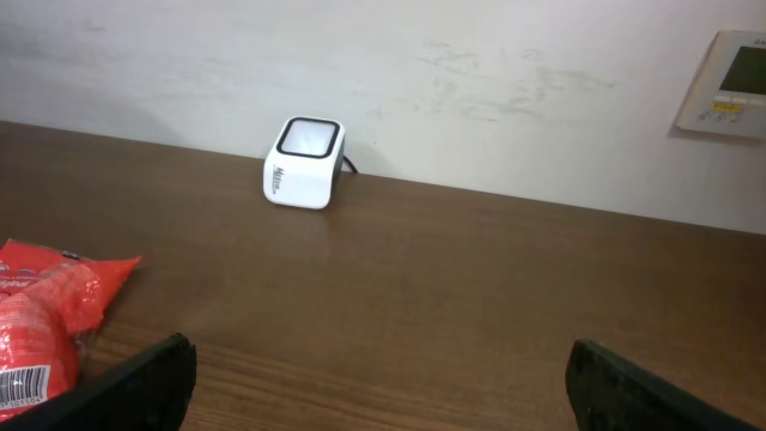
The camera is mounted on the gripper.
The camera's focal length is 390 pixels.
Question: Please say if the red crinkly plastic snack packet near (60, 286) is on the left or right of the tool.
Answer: left

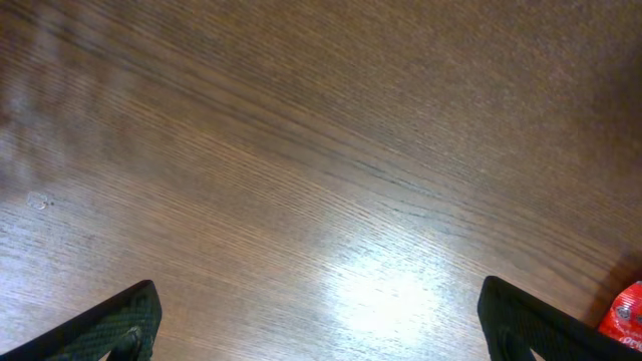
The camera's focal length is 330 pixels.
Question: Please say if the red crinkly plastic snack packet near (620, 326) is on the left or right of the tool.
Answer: right

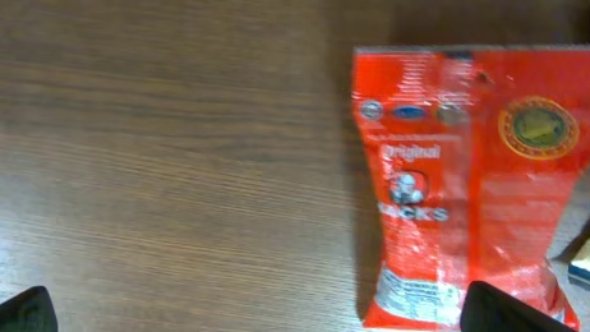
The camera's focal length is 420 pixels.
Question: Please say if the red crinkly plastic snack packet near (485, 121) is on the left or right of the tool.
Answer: right

